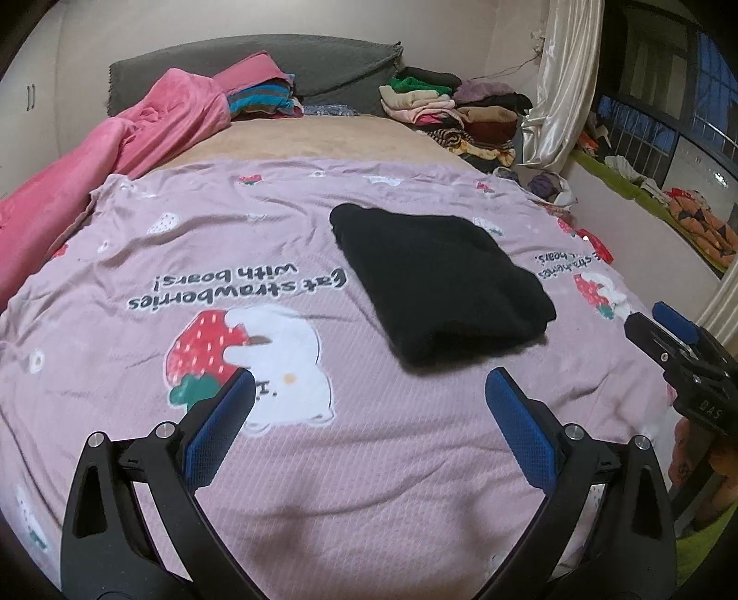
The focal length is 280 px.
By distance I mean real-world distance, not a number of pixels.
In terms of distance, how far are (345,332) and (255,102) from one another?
154.6cm

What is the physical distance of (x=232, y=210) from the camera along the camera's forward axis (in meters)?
0.404

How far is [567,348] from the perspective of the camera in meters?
0.286

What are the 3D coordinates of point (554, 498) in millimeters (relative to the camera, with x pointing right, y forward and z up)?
(42, 41, -46)

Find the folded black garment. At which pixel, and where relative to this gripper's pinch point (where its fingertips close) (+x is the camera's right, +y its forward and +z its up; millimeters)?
[438,281], offset (65, 130, 46)

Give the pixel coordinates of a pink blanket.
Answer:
(115, 152)

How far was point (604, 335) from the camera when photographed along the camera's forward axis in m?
0.315

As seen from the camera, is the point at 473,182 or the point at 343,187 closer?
the point at 343,187

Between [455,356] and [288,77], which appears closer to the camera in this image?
[455,356]

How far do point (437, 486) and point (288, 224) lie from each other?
1.239 feet

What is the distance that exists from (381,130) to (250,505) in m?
1.468

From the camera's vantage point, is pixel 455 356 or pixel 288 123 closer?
pixel 455 356

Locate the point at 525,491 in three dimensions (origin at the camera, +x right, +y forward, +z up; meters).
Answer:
(0.128, 0.164, -0.162)

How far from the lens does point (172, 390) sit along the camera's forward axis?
192 millimetres

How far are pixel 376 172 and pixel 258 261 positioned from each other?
1.385 feet

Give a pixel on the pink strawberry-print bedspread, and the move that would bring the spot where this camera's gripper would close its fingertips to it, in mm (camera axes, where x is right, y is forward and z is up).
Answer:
(139,240), offset (-317, 162, 108)

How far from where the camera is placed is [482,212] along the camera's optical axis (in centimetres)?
57.5

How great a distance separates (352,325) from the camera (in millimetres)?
282

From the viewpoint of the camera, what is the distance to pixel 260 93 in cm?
119.9

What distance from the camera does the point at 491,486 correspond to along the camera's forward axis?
0.549 feet
